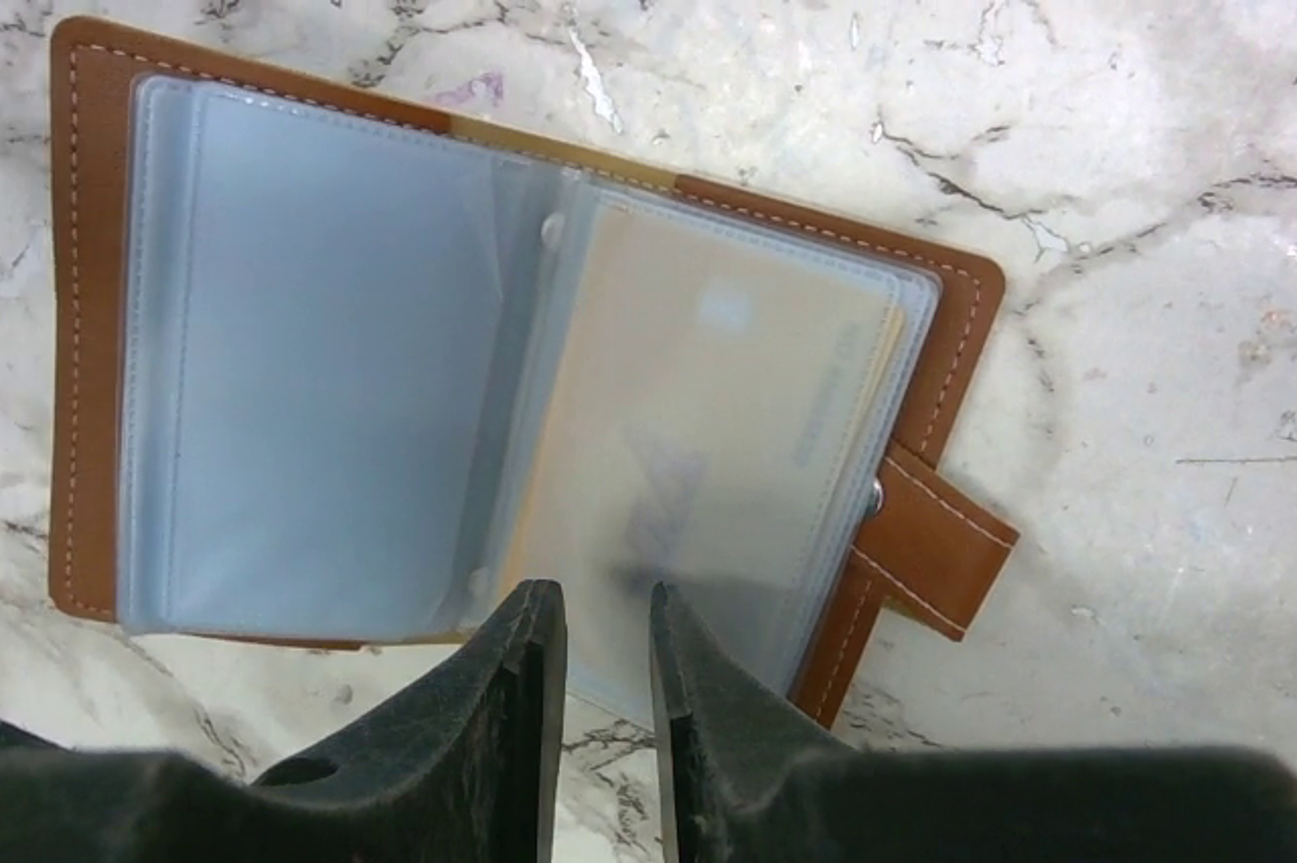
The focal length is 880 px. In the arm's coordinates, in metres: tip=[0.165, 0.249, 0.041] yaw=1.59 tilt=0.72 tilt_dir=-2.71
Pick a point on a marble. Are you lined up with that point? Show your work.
Marble: pixel (1206, 163)
Spot straight below the gripper: (635, 575)
Offset right in the image ≈ 0.087 m
Offset up in the image ≈ 0.069 m
Image right, in the arm's axes = (cos(yaw), sin(yaw)) = (cos(1.59), sin(1.59)) = (-0.019, 1.000)
Image up, in the arm's axes = (-sin(yaw), cos(yaw)) = (-1.000, -0.019)
Move = offset right × image right + offset up × image up = 0.087 × (-0.019, 1.000) + 0.069 × (-1.000, -0.019) = (-0.071, 0.086) m
Target = tip + move = (0.165, 0.249) + (-0.071, 0.086) = (0.094, 0.335) m
Distance to move = √((-0.071)² + 0.086²) = 0.112 m
Lined up (within 0.02 m)? 0.112 ≥ 0.02, so no
